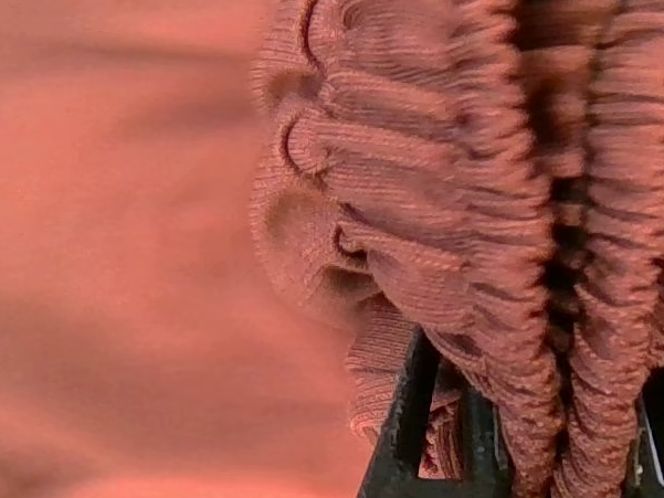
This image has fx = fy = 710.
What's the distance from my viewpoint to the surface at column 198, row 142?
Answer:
24 cm.
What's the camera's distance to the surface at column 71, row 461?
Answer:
The depth is 27 cm.
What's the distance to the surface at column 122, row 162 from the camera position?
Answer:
Around 24 cm.
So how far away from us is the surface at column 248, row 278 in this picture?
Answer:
Estimated at 23 cm.
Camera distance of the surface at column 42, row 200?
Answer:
About 25 cm.
